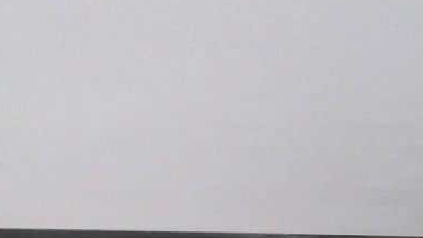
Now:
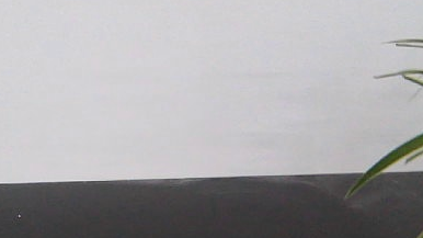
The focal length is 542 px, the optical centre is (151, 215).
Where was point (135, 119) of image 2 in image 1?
[237, 169]
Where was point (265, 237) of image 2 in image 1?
out of view
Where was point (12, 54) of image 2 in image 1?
[113, 102]
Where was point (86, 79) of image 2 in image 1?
[187, 128]
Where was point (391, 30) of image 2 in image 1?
out of view
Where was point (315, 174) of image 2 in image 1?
out of view
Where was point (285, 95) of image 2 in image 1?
[412, 149]
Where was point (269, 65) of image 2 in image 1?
[395, 116]
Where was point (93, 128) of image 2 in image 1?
[192, 178]
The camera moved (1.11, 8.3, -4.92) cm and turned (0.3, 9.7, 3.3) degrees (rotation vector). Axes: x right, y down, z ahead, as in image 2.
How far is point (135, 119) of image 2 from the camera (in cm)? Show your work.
Match in image 1: (237, 169)
Lens distortion: small
With the camera's turn undone = (237, 169) rotated by (-0.3, -9.7, -3.3) degrees = (142, 170)
Shift in y = 170 - 119 = 51 px
Pixels from centre = 170 - 215 = -45 px
Depth = (focal length * move down - pixels from centre * move ahead) / shift = (542 * 8.3 - (-45) * (-4.92)) / 51 = (4498.6 - 221.4) / 51 = 4277.2 / 51 = 83.9 cm
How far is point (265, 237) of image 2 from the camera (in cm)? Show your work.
Match in image 1: out of view, so can't triangulate
Depth by eye ~ 70.0 cm
